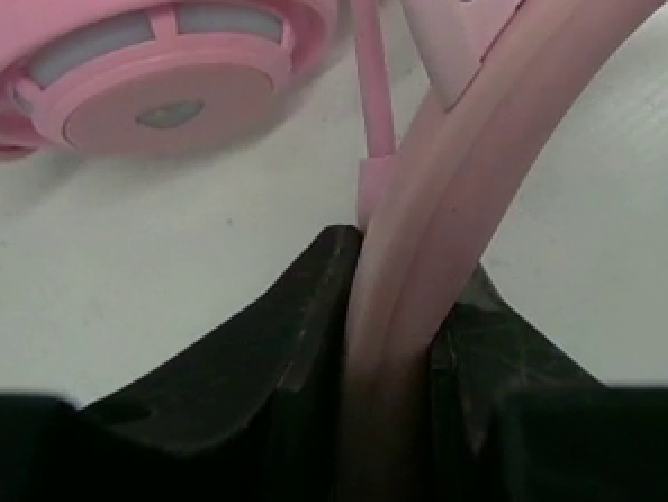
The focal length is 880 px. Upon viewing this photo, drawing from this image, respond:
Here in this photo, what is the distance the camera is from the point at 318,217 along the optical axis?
27.6cm

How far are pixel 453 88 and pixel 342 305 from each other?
0.040 meters

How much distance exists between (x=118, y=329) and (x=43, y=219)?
0.044 m

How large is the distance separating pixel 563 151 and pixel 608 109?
0.060 ft

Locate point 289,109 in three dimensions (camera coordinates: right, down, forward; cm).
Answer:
(-1.4, -4.4, 27.4)

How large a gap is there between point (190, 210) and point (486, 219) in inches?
8.07

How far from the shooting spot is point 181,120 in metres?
0.225

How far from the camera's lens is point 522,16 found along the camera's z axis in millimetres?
83

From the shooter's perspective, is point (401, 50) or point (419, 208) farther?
point (401, 50)

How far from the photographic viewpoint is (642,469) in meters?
0.032

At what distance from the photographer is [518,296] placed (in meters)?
0.263

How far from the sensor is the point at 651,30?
0.796 feet

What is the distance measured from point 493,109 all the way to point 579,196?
178mm

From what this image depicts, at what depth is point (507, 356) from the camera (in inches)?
3.51

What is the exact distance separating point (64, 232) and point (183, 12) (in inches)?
5.12

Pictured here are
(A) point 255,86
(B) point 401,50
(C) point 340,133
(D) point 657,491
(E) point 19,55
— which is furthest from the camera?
(C) point 340,133

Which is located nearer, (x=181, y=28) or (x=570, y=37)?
(x=570, y=37)

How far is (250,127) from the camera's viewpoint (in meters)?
0.277

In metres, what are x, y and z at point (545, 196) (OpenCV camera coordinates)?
(0.063, -0.016, 0.257)

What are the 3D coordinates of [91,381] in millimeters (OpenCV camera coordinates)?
(-79, 42, 304)

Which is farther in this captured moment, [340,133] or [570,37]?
[340,133]

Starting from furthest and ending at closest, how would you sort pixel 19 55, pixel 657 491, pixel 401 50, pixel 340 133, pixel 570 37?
pixel 340 133 > pixel 401 50 > pixel 19 55 > pixel 570 37 > pixel 657 491

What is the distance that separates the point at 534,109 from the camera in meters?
0.085
